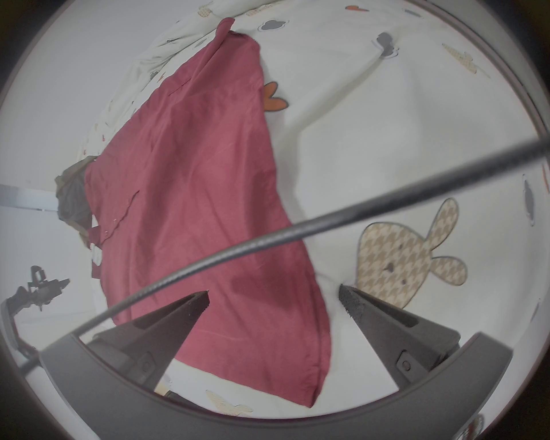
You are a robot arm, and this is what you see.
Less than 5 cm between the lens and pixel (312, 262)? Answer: No
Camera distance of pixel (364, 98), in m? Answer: Roughly 0.074 m
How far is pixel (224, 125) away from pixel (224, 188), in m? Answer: Roughly 0.057 m
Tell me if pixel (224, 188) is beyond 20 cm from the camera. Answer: No
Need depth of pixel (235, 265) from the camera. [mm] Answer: Roughly 95 mm
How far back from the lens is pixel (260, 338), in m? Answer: Roughly 0.090 m
